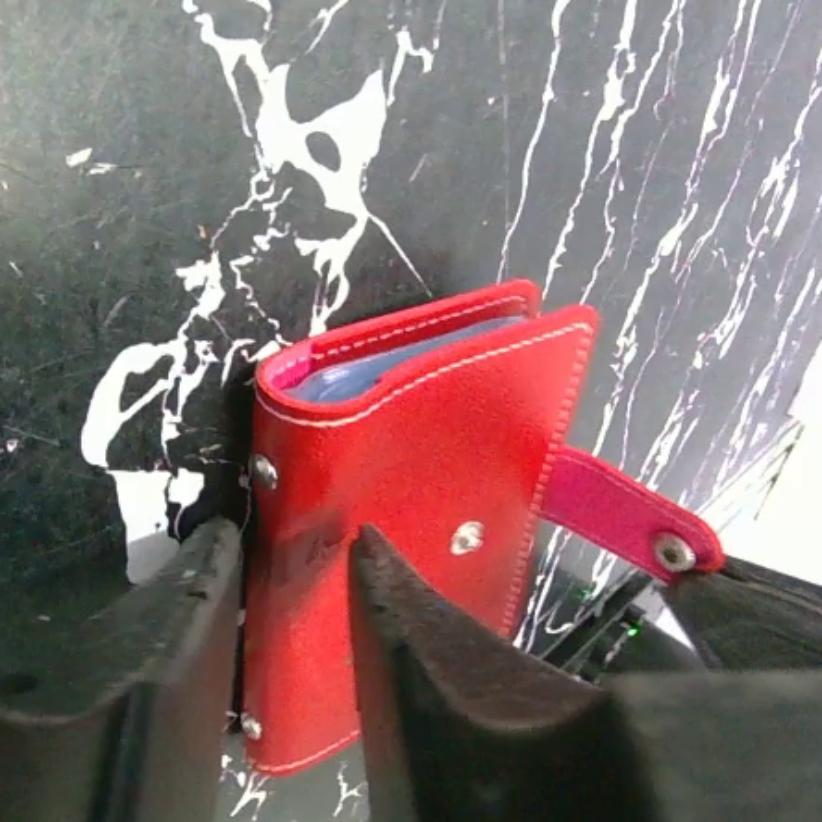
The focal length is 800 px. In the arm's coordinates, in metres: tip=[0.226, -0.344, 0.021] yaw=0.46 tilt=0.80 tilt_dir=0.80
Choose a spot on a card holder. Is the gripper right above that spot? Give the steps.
Card holder: at (413, 406)
Spot straight below the gripper: (285, 532)
Offset right in the image ≈ 0.020 m
Offset up in the image ≈ 0.025 m
Image right, in the arm's axes = (cos(yaw), sin(yaw)) = (cos(0.46), sin(0.46)) = (0.896, 0.444)
Image up, in the arm's axes = (-sin(yaw), cos(yaw)) = (-0.444, 0.896)
Move = offset right × image right + offset up × image up = 0.020 × (0.896, 0.444) + 0.025 × (-0.444, 0.896) = (0.007, 0.031) m
New position = tip + move = (0.226, -0.344) + (0.007, 0.031) = (0.233, -0.313) m
Distance to move = √(0.007² + 0.031²) = 0.032 m
Lined up (within 0.02 m)? 0.032 ≥ 0.02, so no
